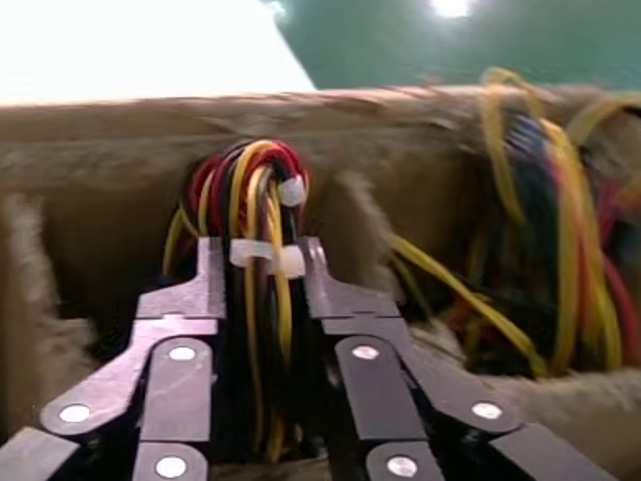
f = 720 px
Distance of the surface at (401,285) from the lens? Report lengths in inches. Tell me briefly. From the viewpoint of this photo, the surface at (401,285) is 8.8 in away.
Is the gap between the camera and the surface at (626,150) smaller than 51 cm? yes
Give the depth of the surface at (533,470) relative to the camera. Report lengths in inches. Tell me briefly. Measured from the camera, the surface at (533,470) is 3.7 in away.
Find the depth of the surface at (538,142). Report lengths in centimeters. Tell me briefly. The surface at (538,142) lies at roughly 21.4 cm from the camera.
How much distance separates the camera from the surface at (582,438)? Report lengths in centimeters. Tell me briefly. From where the picture was taken, the surface at (582,438) is about 19.4 cm away.
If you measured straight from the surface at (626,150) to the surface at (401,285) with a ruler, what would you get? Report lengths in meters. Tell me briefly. Between the surface at (626,150) and the surface at (401,285), the distance is 0.088 m.
